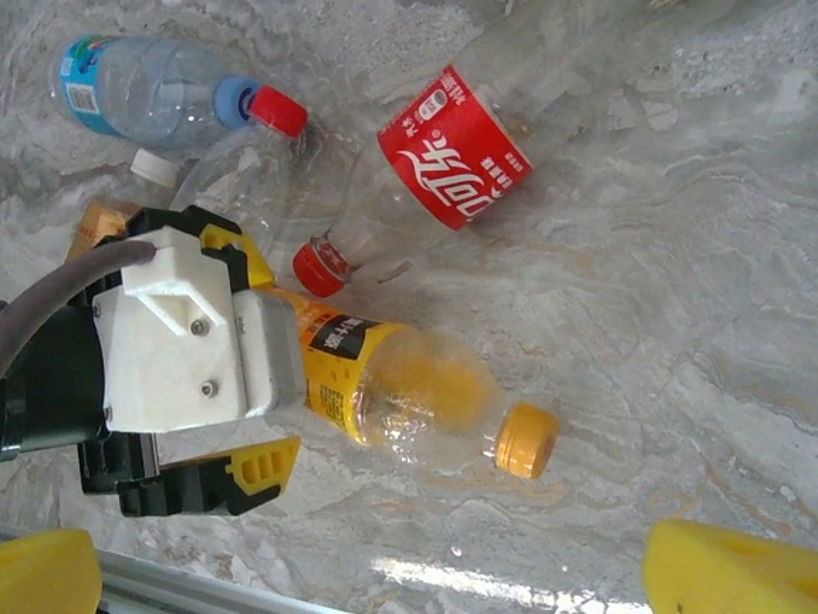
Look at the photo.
**If the arm must stay on the far side of the blue-labelled bottle at pixel (138, 93) from the red-labelled bottle at pixel (456, 142), which side of the blue-labelled bottle at pixel (138, 93) should it be on, right or left?**
left

**To help a person at the camera spot the red-labelled bottle at pixel (456, 142), should I tell them it's right or left of the blue-labelled bottle at pixel (138, 93)?**
right

**A helper must lay a rope straight from the camera to one object. Which requires the shortest rope, the blue-labelled bottle at pixel (138, 93) or the red-labelled bottle at pixel (456, 142)?**
the red-labelled bottle

